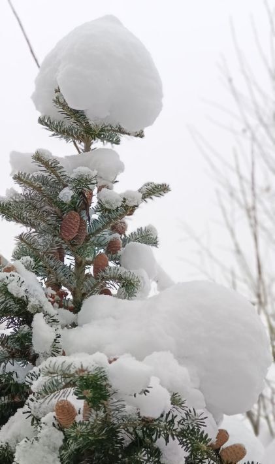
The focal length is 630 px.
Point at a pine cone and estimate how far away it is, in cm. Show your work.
Pixel: (70, 225)
Opposite edges: (65, 239), (74, 211)
Size in the image = sqrt((74 - 65)^2 + (239 - 211)^2) = 29 px
Actual size: about 7.3 cm
Depth = focal length * actual size / size in the image = 630 * 7.3 / 29 = 158.6 cm
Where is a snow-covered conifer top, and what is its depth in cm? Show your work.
Pixel: (102, 76)
Opposite edges: (44, 59), (161, 93)
Size in the image = sqrt((161 - 44)^2 + (93 - 59)^2) = 122 px
Actual size: about 31.4 cm
Depth = focal length * actual size / size in the image = 630 * 31.4 / 122 = 162.1 cm
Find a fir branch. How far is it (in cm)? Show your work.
Pixel: (116, 281)
Opposite edges: (95, 280), (140, 282)
Size in the image = sqrt((140 - 95)^2 + (282 - 280)^2) = 45 px
Actual size: about 11.4 cm
Depth = focal length * actual size / size in the image = 630 * 11.4 / 45 = 159.6 cm
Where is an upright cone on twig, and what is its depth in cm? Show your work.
Pixel: (65, 412)
Opposite edges: (62, 399), (68, 426)
Size in the image = sqrt((68 - 62)^2 + (426 - 399)^2) = 28 px
Actual size: about 5.3 cm
Depth = focal length * actual size / size in the image = 630 * 5.3 / 28 = 119.2 cm
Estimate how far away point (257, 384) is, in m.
1.41
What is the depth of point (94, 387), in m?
1.16
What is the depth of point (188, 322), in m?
1.44
